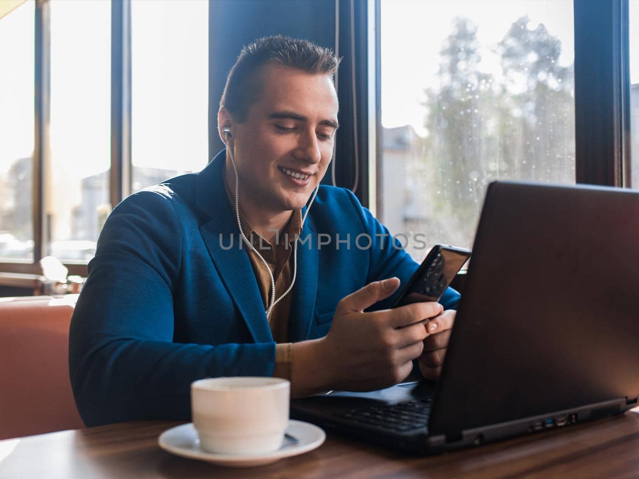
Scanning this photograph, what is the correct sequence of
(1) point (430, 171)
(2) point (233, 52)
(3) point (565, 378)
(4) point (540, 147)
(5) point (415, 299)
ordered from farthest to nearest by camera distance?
1. (2) point (233, 52)
2. (1) point (430, 171)
3. (4) point (540, 147)
4. (5) point (415, 299)
5. (3) point (565, 378)

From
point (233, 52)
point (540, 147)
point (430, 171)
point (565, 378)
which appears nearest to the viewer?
point (565, 378)

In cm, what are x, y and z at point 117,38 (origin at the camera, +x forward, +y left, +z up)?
(367, 112, 112)

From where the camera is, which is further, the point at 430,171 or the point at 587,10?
the point at 430,171

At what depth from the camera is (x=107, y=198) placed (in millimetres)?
3888

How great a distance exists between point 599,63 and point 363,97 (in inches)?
34.3

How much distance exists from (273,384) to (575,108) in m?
1.37

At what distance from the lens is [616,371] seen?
830 mm

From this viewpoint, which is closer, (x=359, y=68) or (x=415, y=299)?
(x=415, y=299)

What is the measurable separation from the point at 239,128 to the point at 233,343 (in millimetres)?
543

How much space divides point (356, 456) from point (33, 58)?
4.68 meters

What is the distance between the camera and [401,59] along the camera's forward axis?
7.48 feet

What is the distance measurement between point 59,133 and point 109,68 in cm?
85

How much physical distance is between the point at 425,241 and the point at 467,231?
0.18 metres

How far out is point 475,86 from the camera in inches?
79.5

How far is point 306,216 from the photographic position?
1.59 meters

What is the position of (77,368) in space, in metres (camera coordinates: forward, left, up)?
(1.00, 0.37, -0.20)

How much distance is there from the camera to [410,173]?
2241mm

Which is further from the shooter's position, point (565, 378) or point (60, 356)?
point (60, 356)

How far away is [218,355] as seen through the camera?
3.04 ft

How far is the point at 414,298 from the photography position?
37.3 inches

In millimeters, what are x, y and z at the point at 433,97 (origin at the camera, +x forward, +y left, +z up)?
(2159, -374, 465)

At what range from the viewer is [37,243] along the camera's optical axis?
451 centimetres
